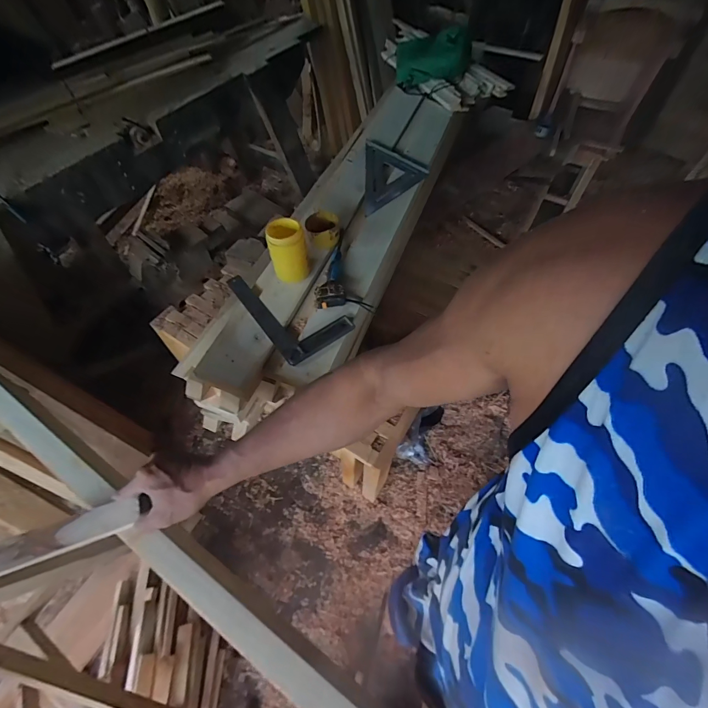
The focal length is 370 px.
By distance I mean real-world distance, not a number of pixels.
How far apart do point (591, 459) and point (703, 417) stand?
51mm

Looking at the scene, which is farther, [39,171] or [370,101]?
[370,101]

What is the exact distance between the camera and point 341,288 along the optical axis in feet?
3.085

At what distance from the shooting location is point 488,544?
1.136 ft

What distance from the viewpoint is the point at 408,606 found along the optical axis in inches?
19.69

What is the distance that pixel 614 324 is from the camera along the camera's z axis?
178 millimetres

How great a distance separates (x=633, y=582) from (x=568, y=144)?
176.1 cm

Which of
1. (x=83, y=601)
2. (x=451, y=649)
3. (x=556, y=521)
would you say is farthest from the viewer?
(x=83, y=601)

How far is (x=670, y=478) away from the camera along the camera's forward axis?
0.158 m

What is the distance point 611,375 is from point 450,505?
132.0cm

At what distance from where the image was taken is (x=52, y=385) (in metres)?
1.169

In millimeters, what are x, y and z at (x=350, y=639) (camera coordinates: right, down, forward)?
(-11, 882, 1142)

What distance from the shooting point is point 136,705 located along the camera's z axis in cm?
68.7

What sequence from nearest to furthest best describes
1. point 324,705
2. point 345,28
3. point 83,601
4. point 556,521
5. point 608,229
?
point 608,229, point 556,521, point 324,705, point 83,601, point 345,28

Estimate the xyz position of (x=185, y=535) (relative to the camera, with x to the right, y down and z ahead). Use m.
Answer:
(-0.266, 0.288, 0.586)

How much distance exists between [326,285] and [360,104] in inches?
76.00

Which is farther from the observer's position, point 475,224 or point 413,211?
point 475,224

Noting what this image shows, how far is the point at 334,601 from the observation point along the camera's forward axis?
120.2 centimetres

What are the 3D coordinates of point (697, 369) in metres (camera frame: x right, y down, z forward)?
(0.143, 0.006, 0.154)

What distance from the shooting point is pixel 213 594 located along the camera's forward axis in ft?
1.515

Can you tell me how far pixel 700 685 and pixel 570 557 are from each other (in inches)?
2.48

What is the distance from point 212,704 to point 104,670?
1.060ft
